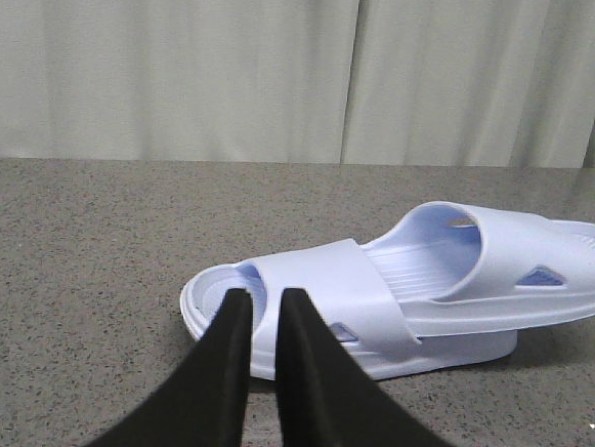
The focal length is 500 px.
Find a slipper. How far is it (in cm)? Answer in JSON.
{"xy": [438, 293], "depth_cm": 31.8}
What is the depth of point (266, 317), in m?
0.290
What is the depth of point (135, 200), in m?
0.503
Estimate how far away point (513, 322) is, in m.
0.296
